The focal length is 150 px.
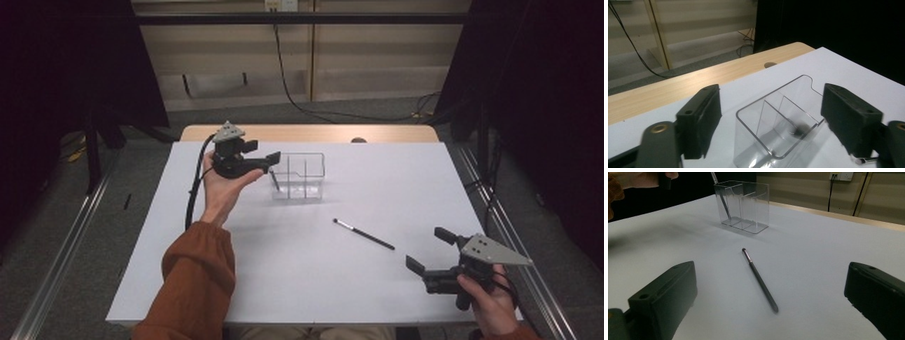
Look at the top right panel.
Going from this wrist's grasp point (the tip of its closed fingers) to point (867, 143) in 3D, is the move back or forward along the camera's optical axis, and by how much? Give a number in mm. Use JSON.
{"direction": "back", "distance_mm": 45}

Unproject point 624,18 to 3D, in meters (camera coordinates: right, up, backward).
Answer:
(-0.842, 0.420, -0.967)

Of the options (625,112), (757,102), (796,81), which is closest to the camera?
(757,102)

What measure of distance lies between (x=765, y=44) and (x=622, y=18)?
3.479ft

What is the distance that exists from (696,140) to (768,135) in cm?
15.7

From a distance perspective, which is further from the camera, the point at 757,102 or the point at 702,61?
the point at 702,61

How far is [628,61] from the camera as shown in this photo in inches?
53.54

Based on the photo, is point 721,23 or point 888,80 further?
point 721,23

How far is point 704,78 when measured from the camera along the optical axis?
36.9 centimetres

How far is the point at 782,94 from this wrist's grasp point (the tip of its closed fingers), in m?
0.089

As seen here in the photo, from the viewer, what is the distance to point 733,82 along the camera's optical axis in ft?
1.105

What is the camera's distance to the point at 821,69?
439 millimetres

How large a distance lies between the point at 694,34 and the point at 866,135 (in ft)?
4.922

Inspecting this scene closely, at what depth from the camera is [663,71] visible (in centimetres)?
138.2

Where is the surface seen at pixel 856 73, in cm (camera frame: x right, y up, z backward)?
(29.7, 3.3, -45.0)

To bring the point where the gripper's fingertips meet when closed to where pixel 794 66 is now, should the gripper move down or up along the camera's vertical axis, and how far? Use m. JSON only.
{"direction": "up", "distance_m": 0.056}

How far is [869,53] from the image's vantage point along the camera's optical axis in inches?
36.30

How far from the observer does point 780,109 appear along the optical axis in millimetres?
214

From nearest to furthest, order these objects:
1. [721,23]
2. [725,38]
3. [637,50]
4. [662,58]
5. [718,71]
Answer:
[718,71] → [637,50] → [662,58] → [721,23] → [725,38]

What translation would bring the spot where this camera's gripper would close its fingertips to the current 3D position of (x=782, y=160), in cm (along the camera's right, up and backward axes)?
(1.1, -5.6, -1.2)

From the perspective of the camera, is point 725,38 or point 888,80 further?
point 725,38

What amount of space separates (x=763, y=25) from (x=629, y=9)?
0.937 m

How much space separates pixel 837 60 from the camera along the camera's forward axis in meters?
0.497

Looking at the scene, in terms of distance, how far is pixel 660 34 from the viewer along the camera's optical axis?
115.8 cm

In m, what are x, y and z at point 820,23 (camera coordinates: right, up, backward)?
(0.467, 0.444, -1.106)

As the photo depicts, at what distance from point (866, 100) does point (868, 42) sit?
0.748m

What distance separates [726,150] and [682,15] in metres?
1.293
